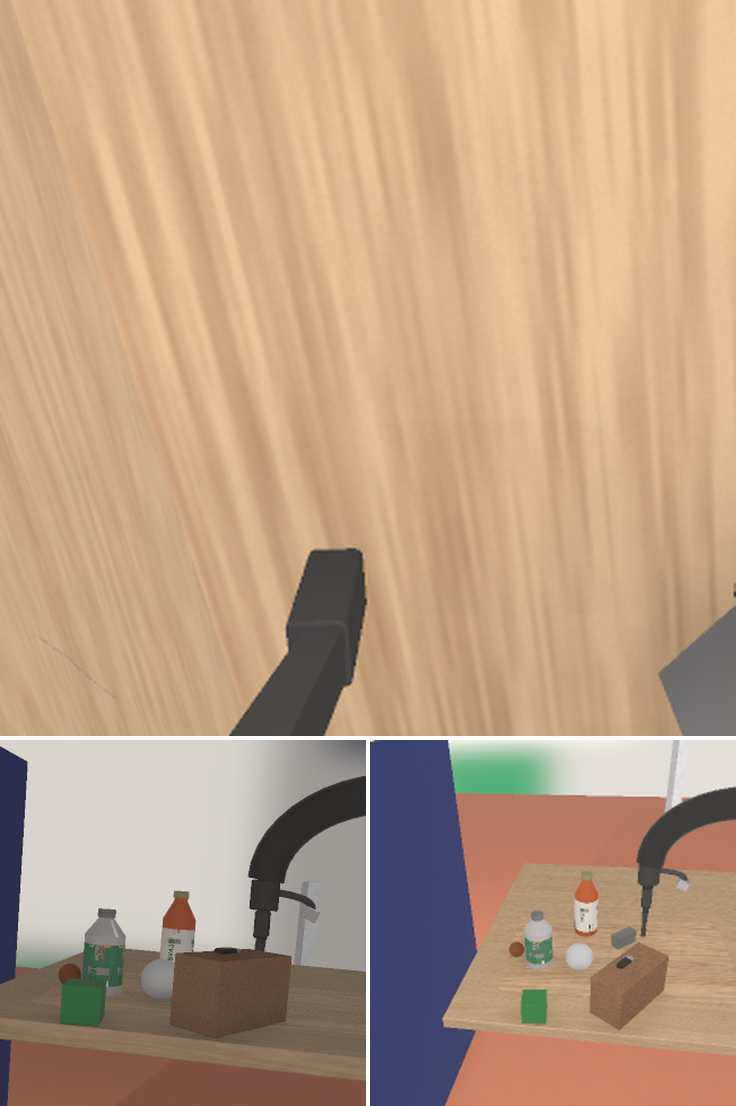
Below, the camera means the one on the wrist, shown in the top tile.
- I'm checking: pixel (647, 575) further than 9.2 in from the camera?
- No
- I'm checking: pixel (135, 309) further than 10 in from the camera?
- No
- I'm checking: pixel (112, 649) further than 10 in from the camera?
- No
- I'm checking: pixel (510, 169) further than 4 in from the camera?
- Yes
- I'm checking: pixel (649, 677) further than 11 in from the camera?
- No
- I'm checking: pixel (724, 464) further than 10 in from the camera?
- No
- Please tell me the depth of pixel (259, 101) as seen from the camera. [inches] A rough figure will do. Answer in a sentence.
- It's about 5 in away.
